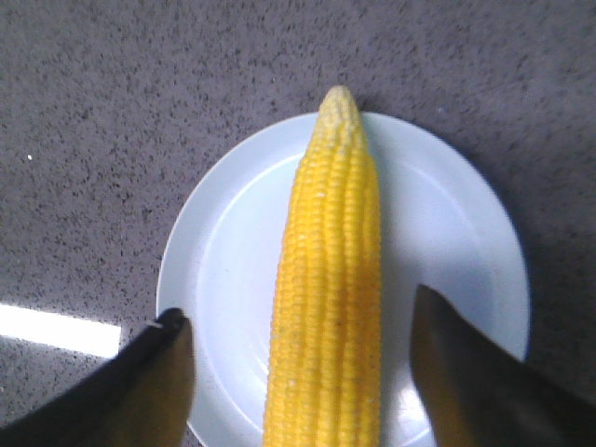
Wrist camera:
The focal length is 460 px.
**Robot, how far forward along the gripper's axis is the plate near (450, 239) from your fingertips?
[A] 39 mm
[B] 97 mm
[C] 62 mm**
[B]

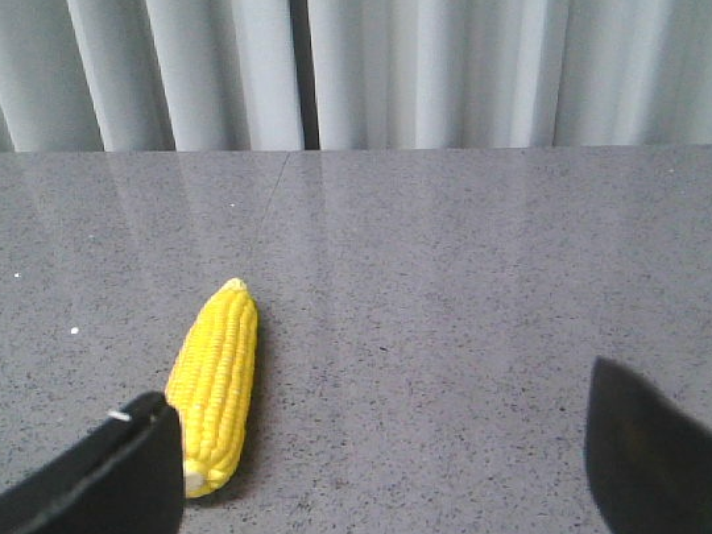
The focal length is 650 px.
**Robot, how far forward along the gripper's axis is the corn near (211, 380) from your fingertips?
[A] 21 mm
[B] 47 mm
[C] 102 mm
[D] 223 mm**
[D]

